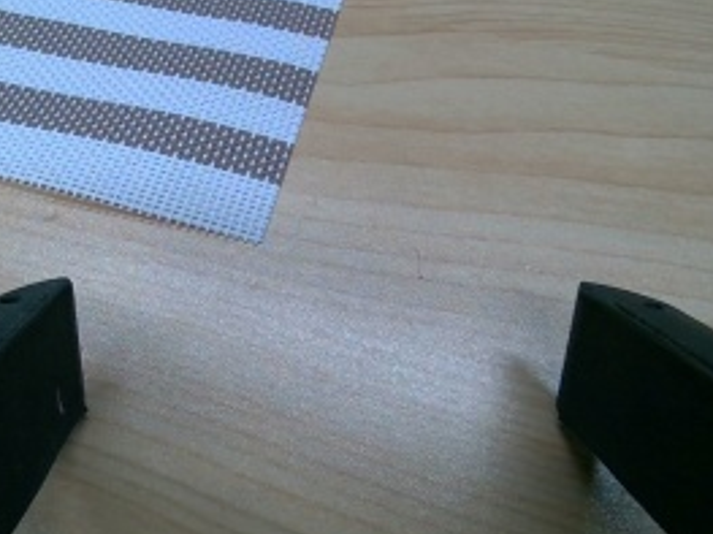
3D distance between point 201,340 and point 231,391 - 1.1 centimeters.
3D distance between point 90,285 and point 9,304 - 3.5 centimeters.
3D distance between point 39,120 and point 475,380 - 10.6 centimeters.
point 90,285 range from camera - 10.6 centimeters.
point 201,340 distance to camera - 10.4 centimeters.
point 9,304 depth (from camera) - 7.1 centimeters.
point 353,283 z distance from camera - 11.4 centimeters.
